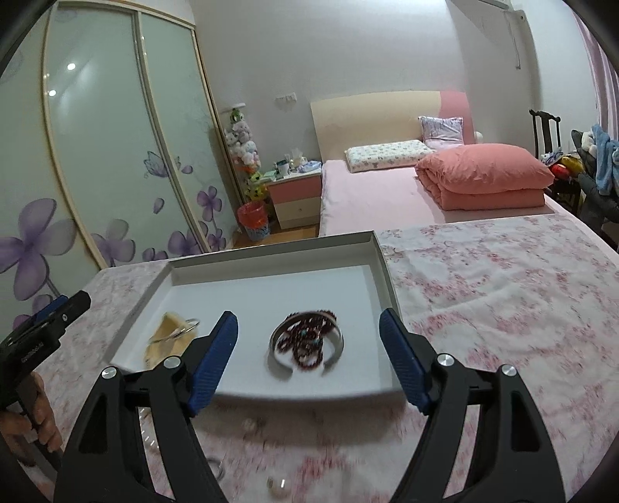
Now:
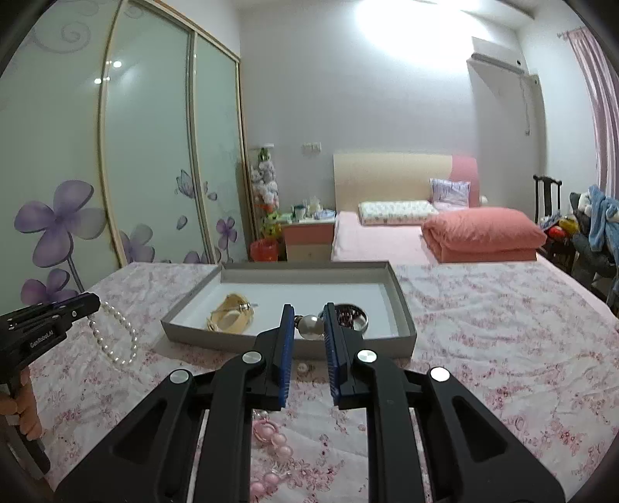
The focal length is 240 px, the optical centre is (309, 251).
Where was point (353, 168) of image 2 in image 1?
[333, 114]
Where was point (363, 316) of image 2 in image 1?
[336, 330]
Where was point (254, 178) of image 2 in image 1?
[230, 141]
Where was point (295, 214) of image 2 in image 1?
[278, 170]
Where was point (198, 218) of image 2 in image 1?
[175, 196]
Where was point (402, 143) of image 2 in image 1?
[383, 82]
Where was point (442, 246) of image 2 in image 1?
[441, 188]
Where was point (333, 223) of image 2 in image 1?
[320, 174]
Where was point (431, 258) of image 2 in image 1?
[430, 203]
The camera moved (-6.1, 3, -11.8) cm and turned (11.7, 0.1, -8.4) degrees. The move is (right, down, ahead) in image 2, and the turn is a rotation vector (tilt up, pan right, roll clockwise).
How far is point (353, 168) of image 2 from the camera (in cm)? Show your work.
In image 1: (333, 114)
Lens distortion: too large to triangulate
Estimated depth ≈ 208.6 cm
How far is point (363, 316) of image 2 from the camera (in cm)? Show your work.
In image 1: (336, 330)
Lens distortion: small
Without the rotation = (336, 330) rotated by (-11.7, -0.1, 8.4) degrees = (321, 392)
Shift in y = 392 − 316 = 76 px
Pixels from centre = 392 − 251 = 141 px
Depth = (focal length × move down − pixels from centre × move ahead) / shift = (240 × 3 − 141 × (-11.8)) / 76 = (720 − (-1663.8)) / 76 = 2383.8 / 76 = 31.4 cm
